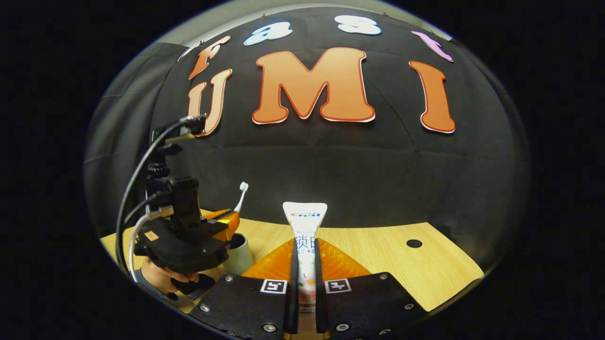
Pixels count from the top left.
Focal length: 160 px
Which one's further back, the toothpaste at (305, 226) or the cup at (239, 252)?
The cup.
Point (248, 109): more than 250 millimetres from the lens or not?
Yep.
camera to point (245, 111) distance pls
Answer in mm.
417 millimetres.
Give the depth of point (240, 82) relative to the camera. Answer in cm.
39.3 centimetres.
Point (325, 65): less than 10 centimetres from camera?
Nope.
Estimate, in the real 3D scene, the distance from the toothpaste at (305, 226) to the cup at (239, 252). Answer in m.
0.158 metres.
